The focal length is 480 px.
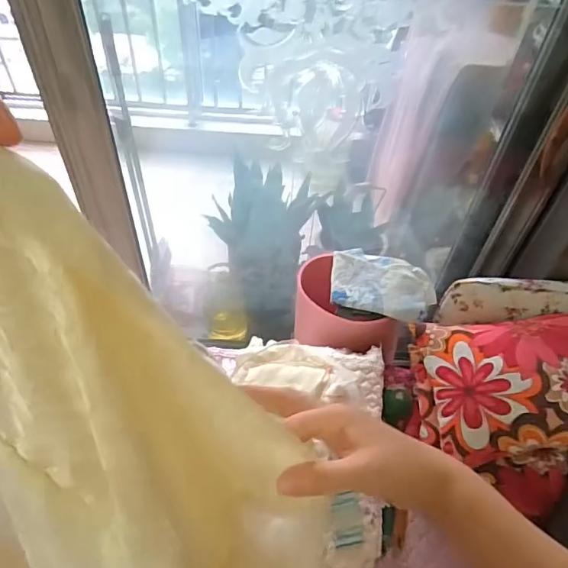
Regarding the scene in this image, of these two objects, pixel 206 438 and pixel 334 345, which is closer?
pixel 206 438

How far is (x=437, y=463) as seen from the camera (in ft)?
1.130

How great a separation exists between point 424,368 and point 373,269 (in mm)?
284

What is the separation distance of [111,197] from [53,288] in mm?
1033

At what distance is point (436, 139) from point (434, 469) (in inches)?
66.47

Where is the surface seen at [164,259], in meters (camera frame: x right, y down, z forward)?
(-0.448, -0.090, 1.815)

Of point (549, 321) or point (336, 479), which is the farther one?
point (549, 321)

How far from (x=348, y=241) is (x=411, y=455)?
1513 mm

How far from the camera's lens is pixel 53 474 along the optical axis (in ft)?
0.776

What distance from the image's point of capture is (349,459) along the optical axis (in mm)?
345

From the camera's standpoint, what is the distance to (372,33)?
898mm

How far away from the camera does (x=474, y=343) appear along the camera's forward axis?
1022 mm

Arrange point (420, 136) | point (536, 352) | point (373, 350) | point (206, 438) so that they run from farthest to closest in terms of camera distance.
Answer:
point (420, 136) > point (373, 350) > point (536, 352) > point (206, 438)

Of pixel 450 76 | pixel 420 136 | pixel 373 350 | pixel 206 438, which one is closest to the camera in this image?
pixel 206 438

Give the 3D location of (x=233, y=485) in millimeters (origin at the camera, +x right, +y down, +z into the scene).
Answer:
(-40, 159, 383)

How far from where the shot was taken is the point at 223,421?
1.019 feet

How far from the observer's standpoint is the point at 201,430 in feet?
0.991

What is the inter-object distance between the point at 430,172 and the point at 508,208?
734 millimetres

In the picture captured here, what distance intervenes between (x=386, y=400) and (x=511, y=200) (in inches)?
22.37

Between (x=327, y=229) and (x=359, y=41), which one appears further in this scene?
(x=327, y=229)

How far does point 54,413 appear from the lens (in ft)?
0.641

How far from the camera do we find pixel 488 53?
1.794m

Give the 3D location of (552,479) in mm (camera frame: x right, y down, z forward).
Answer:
(550, 400, 991)
